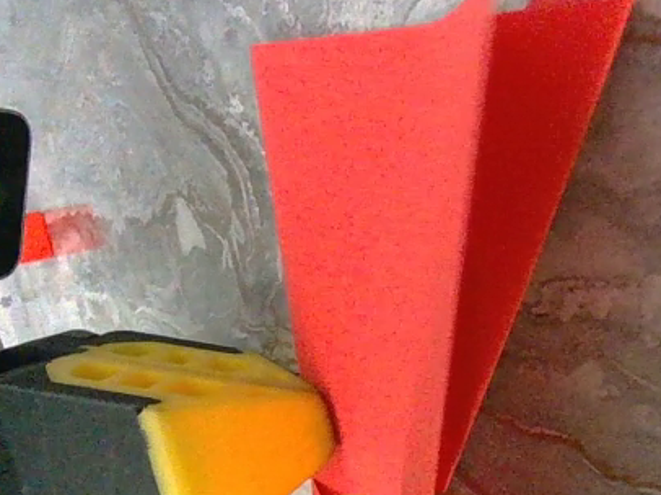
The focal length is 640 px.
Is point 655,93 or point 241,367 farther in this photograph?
point 241,367

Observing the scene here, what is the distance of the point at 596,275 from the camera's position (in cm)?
7.6

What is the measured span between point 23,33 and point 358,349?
0.291 m

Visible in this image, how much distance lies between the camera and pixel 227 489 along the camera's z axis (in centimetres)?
12.3

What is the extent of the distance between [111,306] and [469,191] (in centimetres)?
26.0

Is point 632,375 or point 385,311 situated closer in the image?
point 632,375

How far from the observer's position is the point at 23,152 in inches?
6.73

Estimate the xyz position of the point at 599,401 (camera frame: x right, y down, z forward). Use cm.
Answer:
(3.5, 2.0, 7.9)

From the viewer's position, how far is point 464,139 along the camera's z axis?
0.275ft

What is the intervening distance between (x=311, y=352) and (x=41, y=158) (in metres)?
0.291

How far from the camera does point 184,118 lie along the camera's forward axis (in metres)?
0.177

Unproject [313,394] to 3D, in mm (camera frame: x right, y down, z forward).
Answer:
(-4, 32, 137)

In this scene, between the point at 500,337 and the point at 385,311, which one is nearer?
the point at 500,337

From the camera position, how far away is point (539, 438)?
0.294 ft

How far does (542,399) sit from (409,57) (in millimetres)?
53

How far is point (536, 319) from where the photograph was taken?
0.085 m

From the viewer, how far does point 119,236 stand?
0.266 metres

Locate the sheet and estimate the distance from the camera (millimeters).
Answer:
(380,217), 104 millimeters
